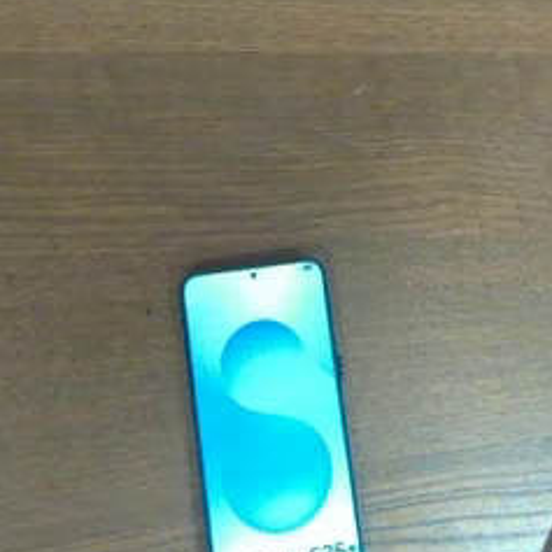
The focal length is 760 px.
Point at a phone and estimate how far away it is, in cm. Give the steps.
Location: (257, 313)
Endpoints: (199, 434), (342, 417)
Size in the image = √((342 − 199)² + (434 − 417)²) = 144 px
Real size ≈ 7.3 cm
Depth = focal length × real size ÷ size in the image = 760 × 7.3 ÷ 144 = 38.5 cm
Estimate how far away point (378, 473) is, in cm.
39.3
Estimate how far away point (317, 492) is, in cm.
37.4
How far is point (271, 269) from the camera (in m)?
0.388
